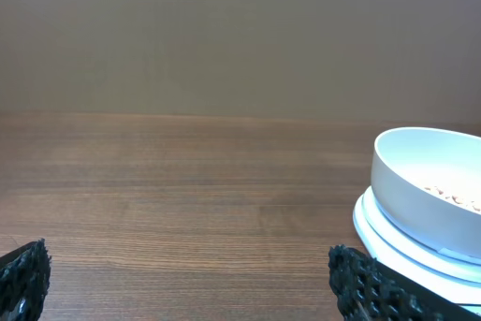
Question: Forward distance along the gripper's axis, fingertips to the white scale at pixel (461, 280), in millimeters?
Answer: 115 mm along the approach axis.

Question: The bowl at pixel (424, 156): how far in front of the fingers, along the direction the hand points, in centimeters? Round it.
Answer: It's 24 cm.

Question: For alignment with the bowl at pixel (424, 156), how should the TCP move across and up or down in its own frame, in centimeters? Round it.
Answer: It's 26 cm right and 9 cm down.

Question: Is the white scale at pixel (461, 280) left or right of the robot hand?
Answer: right

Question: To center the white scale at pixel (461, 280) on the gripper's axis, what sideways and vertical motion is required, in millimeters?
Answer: It's 229 mm right and 141 mm down.

